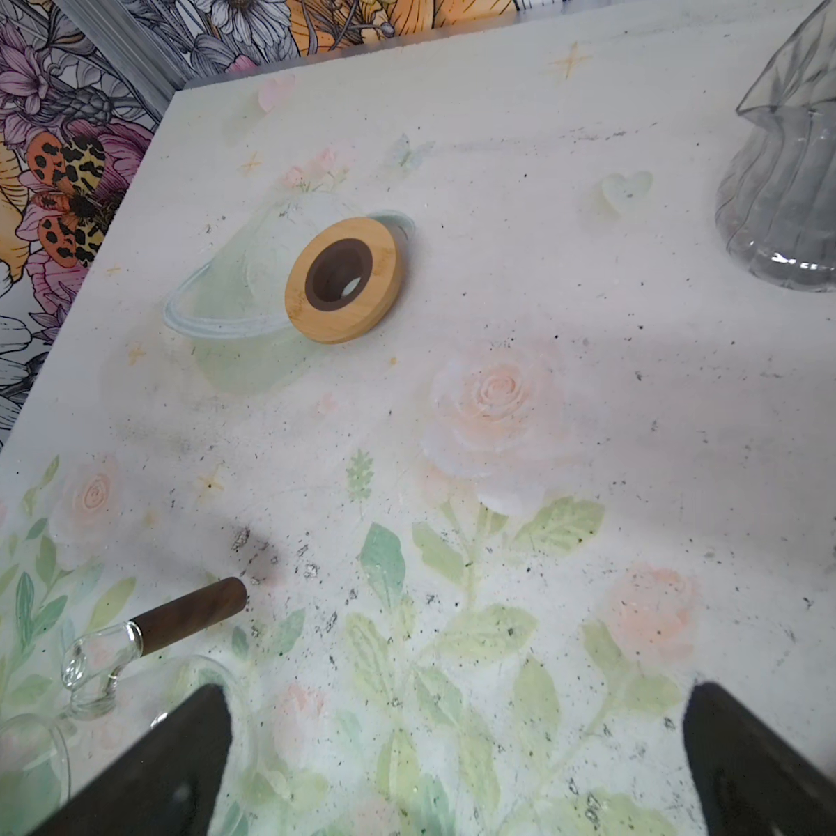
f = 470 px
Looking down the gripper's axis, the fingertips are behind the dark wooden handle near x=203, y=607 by 15 centimeters.
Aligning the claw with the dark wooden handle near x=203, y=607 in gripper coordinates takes 15 centimeters left and 12 centimeters down.
